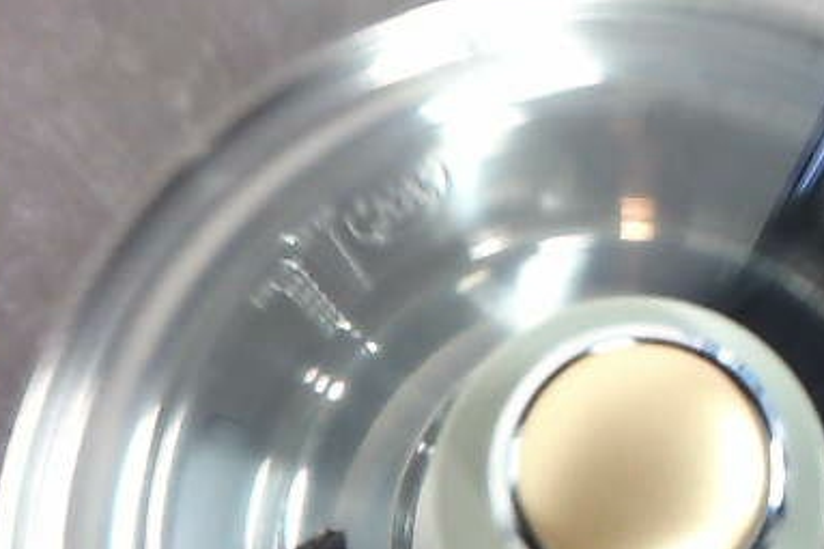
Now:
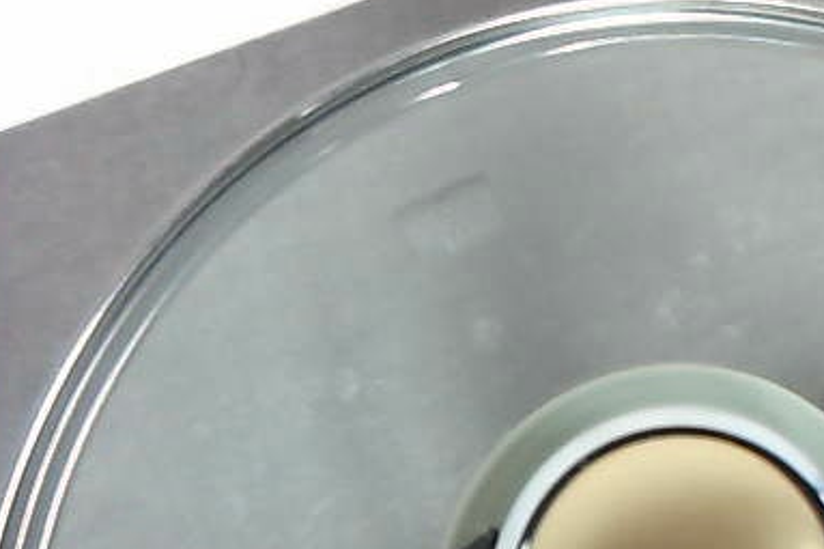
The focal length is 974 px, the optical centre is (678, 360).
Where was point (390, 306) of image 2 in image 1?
out of view
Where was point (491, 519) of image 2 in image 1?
moved
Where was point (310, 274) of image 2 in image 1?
out of view
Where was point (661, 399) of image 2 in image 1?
moved
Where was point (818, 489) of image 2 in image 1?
moved
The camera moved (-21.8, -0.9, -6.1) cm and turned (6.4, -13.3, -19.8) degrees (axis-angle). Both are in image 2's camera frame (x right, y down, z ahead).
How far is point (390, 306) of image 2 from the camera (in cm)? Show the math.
In image 1: out of view, so can't triangulate
Depth ≈ 46.2 cm
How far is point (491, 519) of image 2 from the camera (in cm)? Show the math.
In image 1: it moved, so can't triangulate
Depth ≈ 12.3 cm
